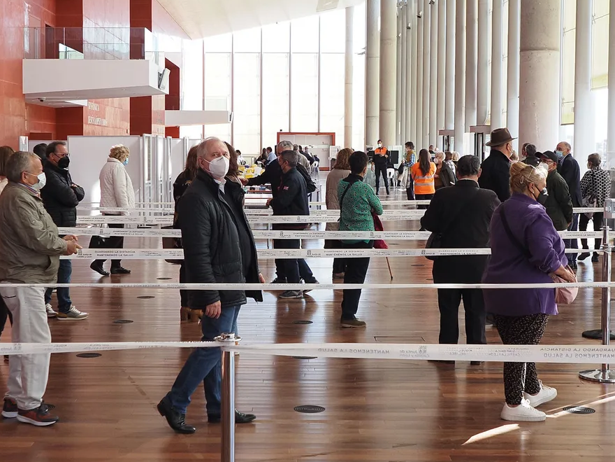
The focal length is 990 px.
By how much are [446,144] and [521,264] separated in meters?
25.4

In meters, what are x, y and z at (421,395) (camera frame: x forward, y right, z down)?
(6.36, 0.72, 1.04)

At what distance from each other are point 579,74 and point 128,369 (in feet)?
54.1

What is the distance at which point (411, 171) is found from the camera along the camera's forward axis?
2102 centimetres

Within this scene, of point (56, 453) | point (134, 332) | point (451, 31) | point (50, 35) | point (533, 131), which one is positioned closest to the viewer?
point (56, 453)

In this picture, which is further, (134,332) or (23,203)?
(134,332)

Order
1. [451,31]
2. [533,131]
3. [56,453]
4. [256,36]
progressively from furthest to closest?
[256,36] > [451,31] > [533,131] > [56,453]

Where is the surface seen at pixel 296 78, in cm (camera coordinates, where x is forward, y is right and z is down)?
(6150, -68, -949)

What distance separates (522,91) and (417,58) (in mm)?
26603

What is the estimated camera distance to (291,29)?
6140cm

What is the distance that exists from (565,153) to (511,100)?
12.3m

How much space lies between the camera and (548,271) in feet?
18.4

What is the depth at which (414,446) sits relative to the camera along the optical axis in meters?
5.28

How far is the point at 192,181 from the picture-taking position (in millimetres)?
5272

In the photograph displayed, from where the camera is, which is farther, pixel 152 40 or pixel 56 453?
pixel 152 40

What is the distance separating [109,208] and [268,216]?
2227 mm

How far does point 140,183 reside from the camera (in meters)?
19.6

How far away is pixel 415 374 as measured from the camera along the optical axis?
6917 mm

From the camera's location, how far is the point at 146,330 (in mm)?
8859

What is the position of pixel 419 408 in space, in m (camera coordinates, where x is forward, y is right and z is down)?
(6.05, 0.68, 1.07)

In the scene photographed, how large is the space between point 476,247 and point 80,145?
47.1 ft

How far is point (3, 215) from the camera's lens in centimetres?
579

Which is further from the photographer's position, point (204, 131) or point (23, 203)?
point (204, 131)
